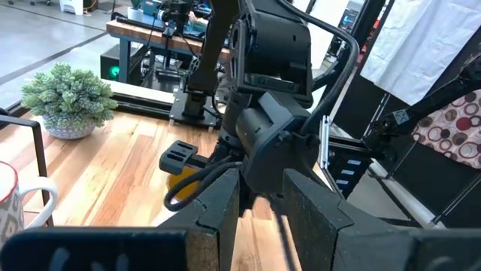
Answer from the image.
Q: The white handle at (42, 184): does the gripper go up or down in its camera picture to point straight at it?
a. up
b. down
A: b. down
Q: The mug at (13, 190): does the gripper go up or down in its camera picture to point straight at it?
a. up
b. down
A: b. down
Q: Would a 17 cm advance of the TCP along its approach vector fall short of the mug at (13, 190)?
a. Yes
b. No
A: b. No
Q: How far must you still advance to be level with the white handle at (42, 184)?
a. 11 cm
b. 33 cm
c. 23 cm
d. 16 cm
A: a. 11 cm
Q: Relative to my gripper, is the mug at (13, 190) on the left or the right?
a. right
b. left
A: b. left
Q: Is the white handle at (42, 184) sitting left or right of the fingertips?
a. right
b. left
A: b. left
